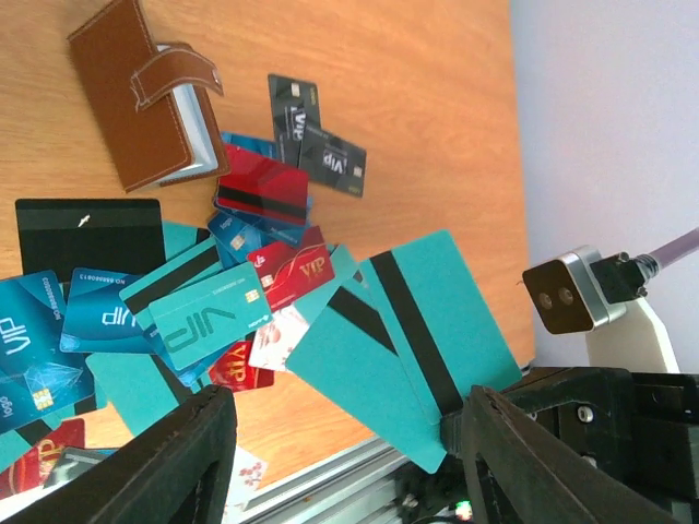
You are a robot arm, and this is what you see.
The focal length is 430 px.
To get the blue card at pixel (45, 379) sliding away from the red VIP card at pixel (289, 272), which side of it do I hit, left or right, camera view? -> Right.
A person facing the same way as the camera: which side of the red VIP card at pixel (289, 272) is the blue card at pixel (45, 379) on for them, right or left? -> Left.
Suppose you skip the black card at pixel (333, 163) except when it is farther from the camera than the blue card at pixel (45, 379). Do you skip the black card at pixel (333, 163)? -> No.
